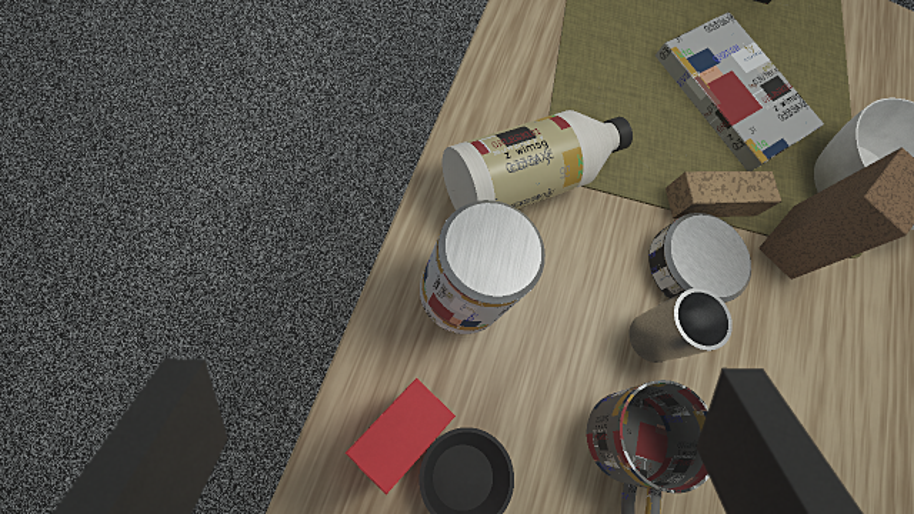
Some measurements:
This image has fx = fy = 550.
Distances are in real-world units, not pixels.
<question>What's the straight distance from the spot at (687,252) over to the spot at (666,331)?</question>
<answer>~3.7 inches</answer>
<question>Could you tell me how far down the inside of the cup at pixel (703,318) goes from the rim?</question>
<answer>~2.7 inches</answer>
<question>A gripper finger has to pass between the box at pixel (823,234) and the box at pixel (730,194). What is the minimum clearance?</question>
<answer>~0.8 inches</answer>
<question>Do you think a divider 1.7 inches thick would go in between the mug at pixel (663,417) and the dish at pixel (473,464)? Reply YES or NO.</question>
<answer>YES</answer>
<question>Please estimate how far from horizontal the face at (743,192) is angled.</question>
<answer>~0 degrees</answer>
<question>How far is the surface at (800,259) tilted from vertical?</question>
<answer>~0 degrees</answer>
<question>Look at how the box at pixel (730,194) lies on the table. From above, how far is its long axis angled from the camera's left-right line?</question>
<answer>~6 degrees</answer>
